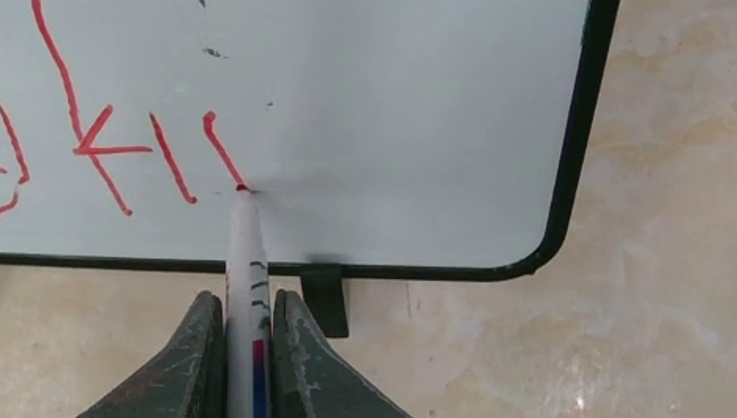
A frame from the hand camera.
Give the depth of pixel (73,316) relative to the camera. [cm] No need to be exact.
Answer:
approx. 25 centimetres
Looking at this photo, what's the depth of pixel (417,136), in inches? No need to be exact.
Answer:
approx. 7 inches
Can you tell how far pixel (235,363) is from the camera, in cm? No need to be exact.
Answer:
approx. 11 centimetres
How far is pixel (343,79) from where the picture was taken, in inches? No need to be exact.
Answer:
approx. 7 inches
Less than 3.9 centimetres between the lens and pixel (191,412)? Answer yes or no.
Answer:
no
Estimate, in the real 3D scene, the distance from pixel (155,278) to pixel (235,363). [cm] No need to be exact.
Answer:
approx. 15 centimetres
